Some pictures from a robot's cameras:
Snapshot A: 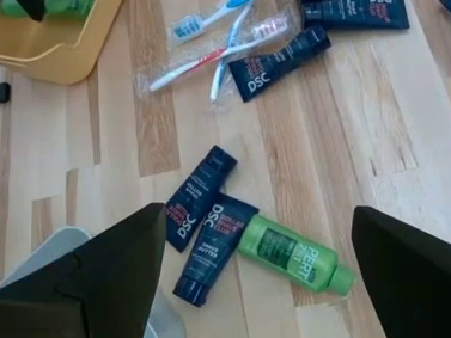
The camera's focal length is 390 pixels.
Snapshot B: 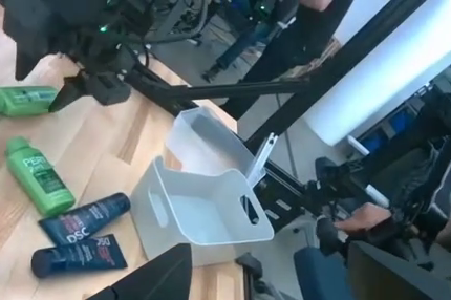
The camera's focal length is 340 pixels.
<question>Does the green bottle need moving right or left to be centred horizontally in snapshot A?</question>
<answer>left</answer>
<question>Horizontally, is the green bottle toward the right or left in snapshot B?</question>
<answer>left</answer>
